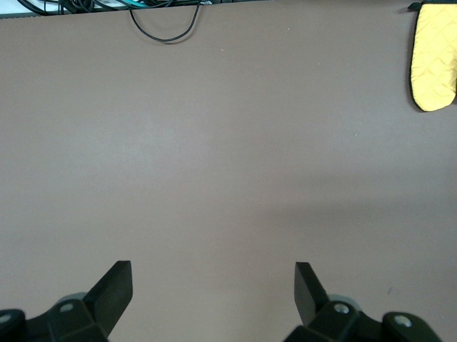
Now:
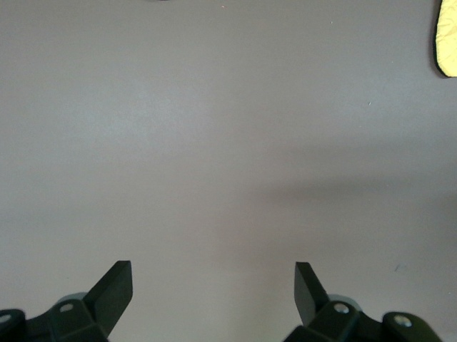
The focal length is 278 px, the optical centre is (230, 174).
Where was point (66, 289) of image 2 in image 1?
hidden
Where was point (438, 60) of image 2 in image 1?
[414, 97]
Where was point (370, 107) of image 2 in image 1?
[356, 138]
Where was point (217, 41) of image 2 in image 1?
[216, 79]
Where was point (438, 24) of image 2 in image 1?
[412, 66]
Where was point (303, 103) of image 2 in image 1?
[295, 134]
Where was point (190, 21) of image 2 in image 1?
[193, 61]
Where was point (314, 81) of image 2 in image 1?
[304, 114]
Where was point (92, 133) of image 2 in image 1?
[101, 160]
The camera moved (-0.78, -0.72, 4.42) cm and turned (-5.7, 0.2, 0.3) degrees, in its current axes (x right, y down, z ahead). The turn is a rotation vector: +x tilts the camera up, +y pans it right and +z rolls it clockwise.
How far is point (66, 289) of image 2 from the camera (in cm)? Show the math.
In image 1: hidden, so can't triangulate
Estimated depth ≈ 63.4 cm
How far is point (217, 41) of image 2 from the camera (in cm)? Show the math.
In image 1: (216, 79)
Lens distortion: small
Corrected for the turn = (216, 79) rotated by (5.7, -0.2, -0.3) degrees = (214, 47)
Shift in y = 47 − 41 = 6 px, too small to triangulate
Estimated depth ≈ 55.0 cm
